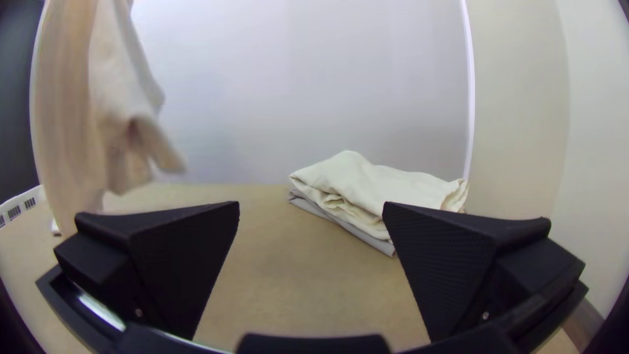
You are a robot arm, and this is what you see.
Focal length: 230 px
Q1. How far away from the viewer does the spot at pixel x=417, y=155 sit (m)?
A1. The spot at pixel x=417, y=155 has a depth from the camera of 0.656 m.

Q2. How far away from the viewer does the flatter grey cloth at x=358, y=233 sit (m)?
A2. The flatter grey cloth at x=358, y=233 has a depth from the camera of 0.321 m.

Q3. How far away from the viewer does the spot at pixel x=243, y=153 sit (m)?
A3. The spot at pixel x=243, y=153 has a depth from the camera of 0.647 m.

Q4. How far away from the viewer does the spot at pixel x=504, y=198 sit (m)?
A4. The spot at pixel x=504, y=198 has a depth from the camera of 0.490 m.

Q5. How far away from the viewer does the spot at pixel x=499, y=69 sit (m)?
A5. The spot at pixel x=499, y=69 has a depth from the camera of 0.472 m.

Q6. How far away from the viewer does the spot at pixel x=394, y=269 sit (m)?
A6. The spot at pixel x=394, y=269 has a depth from the camera of 0.247 m.

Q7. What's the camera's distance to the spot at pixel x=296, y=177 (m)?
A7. Looking through the camera, the spot at pixel x=296, y=177 is about 0.458 m away.

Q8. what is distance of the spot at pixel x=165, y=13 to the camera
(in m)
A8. The camera sees the spot at pixel x=165, y=13 at a depth of 0.531 m.

